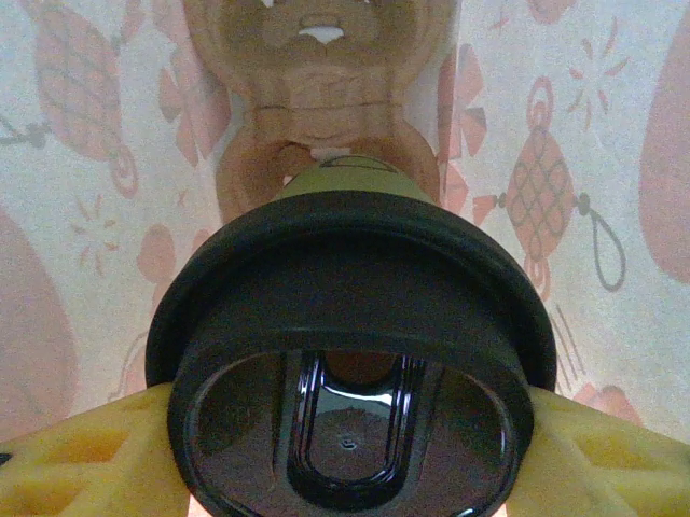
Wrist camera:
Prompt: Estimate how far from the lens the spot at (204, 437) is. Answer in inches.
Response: 3.0 inches

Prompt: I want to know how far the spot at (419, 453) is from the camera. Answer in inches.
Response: 3.2 inches

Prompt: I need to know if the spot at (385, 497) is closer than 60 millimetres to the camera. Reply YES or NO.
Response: NO

